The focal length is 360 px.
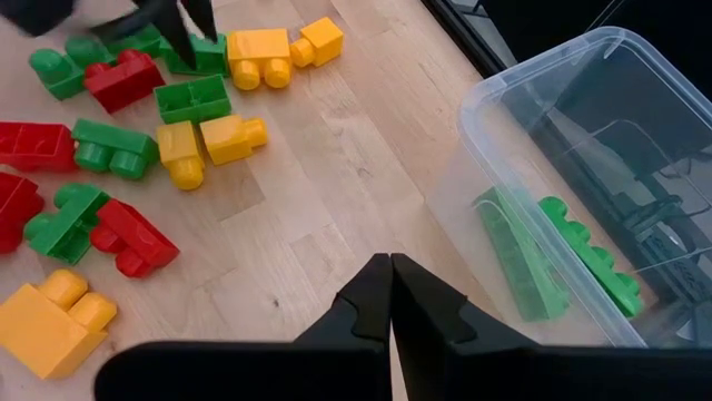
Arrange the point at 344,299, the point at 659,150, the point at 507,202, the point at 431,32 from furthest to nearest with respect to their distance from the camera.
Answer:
the point at 431,32 → the point at 659,150 → the point at 507,202 → the point at 344,299

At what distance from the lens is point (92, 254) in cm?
30.8

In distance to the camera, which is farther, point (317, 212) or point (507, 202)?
point (317, 212)

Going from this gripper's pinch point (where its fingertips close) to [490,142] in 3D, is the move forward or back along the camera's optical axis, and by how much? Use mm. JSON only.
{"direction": "forward", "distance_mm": 120}

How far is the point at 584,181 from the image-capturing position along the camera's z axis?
14.52 inches

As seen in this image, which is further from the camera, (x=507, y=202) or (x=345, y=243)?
(x=345, y=243)

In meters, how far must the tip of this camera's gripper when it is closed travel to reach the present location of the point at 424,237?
0.25

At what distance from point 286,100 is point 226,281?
0.20m

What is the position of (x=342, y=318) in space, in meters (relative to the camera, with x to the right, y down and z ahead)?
(-0.003, 0.021, 0.065)

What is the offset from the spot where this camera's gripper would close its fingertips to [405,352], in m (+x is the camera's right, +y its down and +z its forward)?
(0.001, 0.017, -0.025)

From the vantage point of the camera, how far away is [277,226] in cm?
33.9

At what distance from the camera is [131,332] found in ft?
0.95

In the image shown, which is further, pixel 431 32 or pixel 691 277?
pixel 431 32

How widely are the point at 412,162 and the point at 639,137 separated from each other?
199 mm

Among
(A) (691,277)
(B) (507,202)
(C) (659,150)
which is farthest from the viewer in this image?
(A) (691,277)

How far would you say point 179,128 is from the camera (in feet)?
1.08

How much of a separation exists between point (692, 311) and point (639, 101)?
203mm

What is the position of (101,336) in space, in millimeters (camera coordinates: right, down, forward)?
(-200, 104, 278)

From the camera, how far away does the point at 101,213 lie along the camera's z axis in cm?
29.2

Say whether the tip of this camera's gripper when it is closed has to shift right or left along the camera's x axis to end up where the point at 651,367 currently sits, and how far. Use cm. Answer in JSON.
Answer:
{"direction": "right", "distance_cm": 1.8}

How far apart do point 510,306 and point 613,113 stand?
0.19 metres

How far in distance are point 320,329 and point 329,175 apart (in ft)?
1.02

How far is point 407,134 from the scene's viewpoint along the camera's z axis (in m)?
0.40

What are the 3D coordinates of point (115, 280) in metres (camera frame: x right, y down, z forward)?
(-0.207, 0.066, 0.303)

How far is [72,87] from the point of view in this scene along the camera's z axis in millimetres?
352

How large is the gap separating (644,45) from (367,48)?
27.1cm

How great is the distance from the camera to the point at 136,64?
347 mm
